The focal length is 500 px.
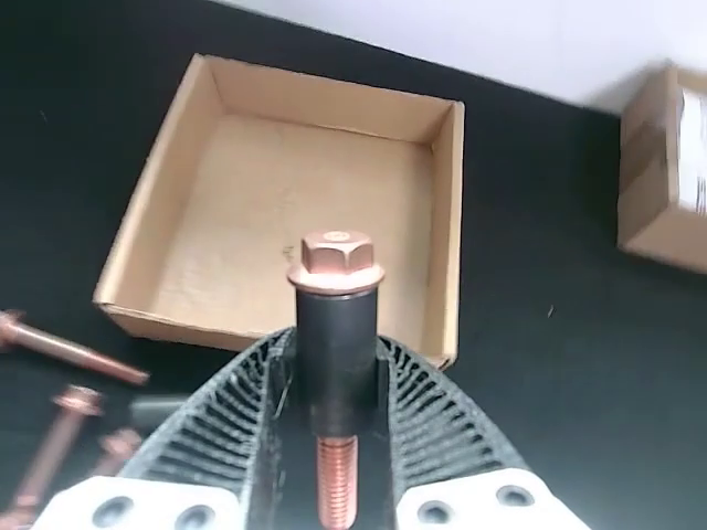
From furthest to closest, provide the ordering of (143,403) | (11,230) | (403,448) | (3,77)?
1. (3,77)
2. (11,230)
3. (143,403)
4. (403,448)

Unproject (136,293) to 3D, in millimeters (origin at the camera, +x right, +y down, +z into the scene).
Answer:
(-108, 13, 236)

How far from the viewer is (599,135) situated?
354 mm

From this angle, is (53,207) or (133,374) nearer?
(133,374)

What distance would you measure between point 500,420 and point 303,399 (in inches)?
6.57

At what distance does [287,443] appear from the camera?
0.789 feet

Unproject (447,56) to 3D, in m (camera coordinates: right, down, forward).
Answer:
(0.059, -0.150, 0.361)

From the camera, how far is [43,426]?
23.1 cm

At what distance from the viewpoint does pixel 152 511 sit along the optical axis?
0.242 ft

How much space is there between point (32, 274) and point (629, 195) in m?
0.349

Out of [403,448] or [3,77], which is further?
[3,77]

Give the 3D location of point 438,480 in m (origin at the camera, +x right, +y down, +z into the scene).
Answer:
(0.012, 0.036, 0.083)

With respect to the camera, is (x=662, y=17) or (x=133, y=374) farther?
(x=662, y=17)

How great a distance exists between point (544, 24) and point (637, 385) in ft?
0.762

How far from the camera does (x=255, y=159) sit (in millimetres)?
303

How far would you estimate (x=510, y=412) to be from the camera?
261 mm

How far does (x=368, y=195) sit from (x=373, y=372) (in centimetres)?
19.2

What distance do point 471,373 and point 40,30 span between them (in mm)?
364

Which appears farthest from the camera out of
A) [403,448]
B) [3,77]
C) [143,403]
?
[3,77]

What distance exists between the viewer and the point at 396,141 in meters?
0.320

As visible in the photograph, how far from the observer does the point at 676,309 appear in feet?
0.977

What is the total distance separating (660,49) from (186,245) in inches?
12.58

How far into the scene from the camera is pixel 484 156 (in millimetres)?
333
